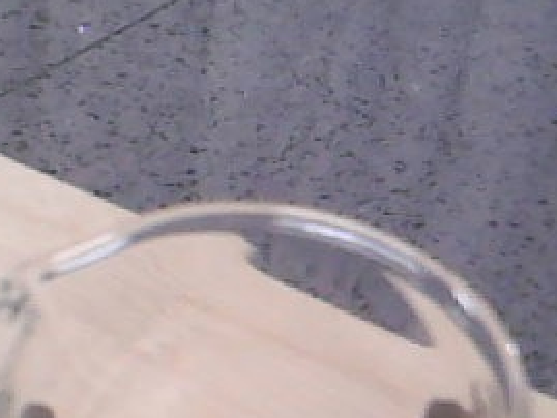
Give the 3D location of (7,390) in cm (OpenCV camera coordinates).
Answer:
(-2.6, 1.7, 9.6)

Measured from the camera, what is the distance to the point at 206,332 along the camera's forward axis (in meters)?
0.108

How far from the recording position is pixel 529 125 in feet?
1.011

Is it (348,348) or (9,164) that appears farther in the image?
(9,164)

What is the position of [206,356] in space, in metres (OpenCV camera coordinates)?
(-0.008, 0.016, 0.111)

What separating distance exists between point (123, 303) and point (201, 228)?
0.011 meters

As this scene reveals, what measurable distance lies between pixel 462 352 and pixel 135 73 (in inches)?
8.39

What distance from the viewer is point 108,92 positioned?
0.286 metres

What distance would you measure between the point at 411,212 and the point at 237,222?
16.0 cm

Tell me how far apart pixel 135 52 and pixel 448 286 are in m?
0.224

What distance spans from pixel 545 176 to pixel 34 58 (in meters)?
0.150

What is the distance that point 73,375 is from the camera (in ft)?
0.339

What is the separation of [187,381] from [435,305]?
0.030 metres

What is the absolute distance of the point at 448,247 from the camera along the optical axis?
9.71 inches

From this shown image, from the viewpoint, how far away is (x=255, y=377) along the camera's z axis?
0.114 metres

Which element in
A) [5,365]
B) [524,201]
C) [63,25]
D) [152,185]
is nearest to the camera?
[5,365]

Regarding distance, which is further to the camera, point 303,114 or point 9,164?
point 303,114

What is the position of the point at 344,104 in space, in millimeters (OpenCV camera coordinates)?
(20, -31, 300)

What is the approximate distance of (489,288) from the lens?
9.27 inches

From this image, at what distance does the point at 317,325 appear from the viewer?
10.9cm

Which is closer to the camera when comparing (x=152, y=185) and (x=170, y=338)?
(x=170, y=338)

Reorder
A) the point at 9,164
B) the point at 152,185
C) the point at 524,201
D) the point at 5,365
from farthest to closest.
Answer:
the point at 524,201, the point at 152,185, the point at 9,164, the point at 5,365

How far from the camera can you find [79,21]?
12.56 inches
